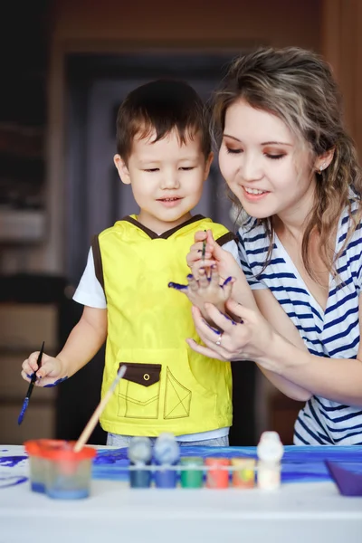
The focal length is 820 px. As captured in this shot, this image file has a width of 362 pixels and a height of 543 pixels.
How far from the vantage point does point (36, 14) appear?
4.78m

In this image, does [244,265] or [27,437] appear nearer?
[244,265]

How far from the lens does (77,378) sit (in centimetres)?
419

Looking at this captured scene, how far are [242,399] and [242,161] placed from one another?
2.94 metres

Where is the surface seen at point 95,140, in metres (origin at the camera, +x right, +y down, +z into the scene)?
(-0.51, -0.78, 4.92)

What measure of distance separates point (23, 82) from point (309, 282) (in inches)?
138

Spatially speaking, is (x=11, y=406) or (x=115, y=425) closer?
(x=115, y=425)

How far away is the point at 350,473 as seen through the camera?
1159 mm

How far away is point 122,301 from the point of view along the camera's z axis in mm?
1626

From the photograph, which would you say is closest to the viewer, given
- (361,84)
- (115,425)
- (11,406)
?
(115,425)

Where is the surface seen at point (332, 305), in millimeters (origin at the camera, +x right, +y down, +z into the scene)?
(308, 69, 1664)

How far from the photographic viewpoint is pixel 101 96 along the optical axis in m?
4.88

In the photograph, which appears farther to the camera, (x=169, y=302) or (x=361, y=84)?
(x=361, y=84)

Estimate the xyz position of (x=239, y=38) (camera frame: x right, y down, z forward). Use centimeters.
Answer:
(34, -136, 477)

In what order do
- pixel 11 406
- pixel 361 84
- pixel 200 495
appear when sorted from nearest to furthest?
pixel 200 495 → pixel 361 84 → pixel 11 406

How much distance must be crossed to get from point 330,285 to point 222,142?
0.37 meters

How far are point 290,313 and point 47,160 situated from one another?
3.40 metres

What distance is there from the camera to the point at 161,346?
5.24 feet

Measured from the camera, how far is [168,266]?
5.35 feet

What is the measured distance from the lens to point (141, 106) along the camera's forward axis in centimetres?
162

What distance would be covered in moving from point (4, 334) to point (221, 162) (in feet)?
10.2

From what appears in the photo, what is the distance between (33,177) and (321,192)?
3418 millimetres

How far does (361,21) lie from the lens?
3.71 metres
